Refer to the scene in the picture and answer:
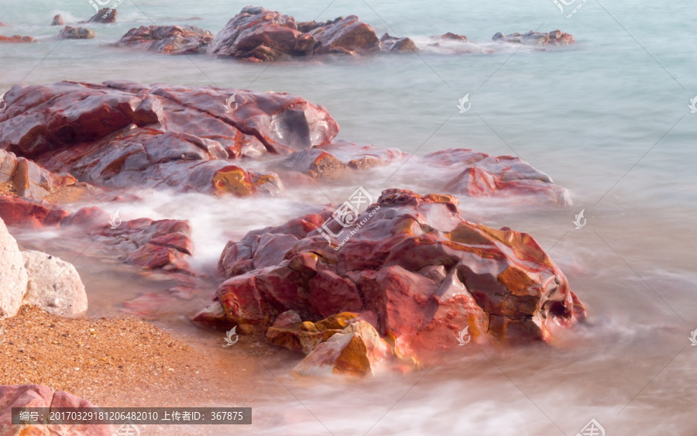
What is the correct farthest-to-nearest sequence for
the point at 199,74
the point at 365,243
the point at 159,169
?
the point at 199,74 → the point at 159,169 → the point at 365,243

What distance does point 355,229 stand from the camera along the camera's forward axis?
5.19 meters

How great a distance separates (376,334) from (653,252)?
12.5 feet

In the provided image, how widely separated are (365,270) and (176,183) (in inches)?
152

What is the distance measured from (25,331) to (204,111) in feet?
19.0

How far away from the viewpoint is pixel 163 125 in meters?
9.09

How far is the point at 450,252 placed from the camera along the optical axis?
4703 millimetres

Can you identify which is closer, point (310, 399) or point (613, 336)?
point (310, 399)

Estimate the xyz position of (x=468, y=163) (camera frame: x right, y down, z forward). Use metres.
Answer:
(1.67, -0.76, 9.05)

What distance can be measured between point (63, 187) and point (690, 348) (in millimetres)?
6841

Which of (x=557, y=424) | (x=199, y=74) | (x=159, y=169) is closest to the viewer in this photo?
(x=557, y=424)

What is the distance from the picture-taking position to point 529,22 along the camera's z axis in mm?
24578

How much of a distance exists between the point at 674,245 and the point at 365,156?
163 inches

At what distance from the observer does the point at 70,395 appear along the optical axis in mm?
2965

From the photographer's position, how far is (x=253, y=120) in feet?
31.4

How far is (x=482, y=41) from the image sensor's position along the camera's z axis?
70.1 ft

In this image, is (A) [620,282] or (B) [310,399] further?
(A) [620,282]

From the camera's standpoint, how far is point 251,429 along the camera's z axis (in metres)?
3.58

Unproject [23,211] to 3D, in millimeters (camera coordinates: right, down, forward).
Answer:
(-3278, -63, 6602)

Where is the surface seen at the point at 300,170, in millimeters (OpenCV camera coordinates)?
(-653, -637, 8820)

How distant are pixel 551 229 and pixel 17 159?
620cm

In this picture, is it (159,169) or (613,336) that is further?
(159,169)

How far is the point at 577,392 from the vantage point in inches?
167
